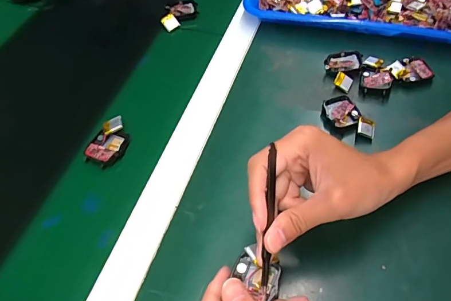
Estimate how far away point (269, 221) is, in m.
0.28
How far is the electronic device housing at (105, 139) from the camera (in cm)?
41.7
